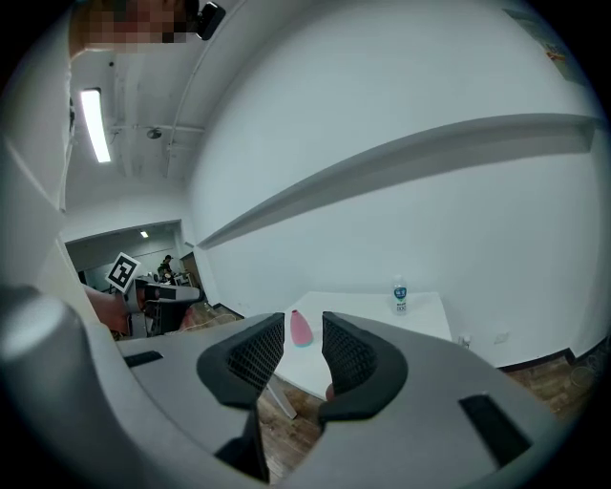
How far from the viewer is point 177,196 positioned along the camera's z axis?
2.685m

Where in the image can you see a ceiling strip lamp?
[95, 124]

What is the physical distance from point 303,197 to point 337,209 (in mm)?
277

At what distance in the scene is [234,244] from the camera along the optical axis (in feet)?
5.976

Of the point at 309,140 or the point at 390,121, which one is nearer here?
the point at 390,121

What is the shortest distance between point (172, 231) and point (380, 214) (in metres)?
6.255

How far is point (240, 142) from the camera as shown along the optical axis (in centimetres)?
111.6

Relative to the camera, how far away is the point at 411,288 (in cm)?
65.0

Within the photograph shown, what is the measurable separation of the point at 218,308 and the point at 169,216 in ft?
7.801

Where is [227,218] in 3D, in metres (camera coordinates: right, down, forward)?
(-0.824, -0.259, 1.473)

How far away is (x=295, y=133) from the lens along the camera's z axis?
74.8 centimetres

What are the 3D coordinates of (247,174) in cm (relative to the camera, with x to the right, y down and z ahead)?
(-46.3, -56.5, 110.8)

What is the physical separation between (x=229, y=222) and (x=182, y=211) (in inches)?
96.64

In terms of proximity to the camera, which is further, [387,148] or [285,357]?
[387,148]

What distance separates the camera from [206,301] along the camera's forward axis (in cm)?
331.5

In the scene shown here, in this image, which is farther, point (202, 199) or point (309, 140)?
point (202, 199)

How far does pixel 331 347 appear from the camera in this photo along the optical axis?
8.5cm

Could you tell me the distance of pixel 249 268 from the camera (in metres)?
1.679
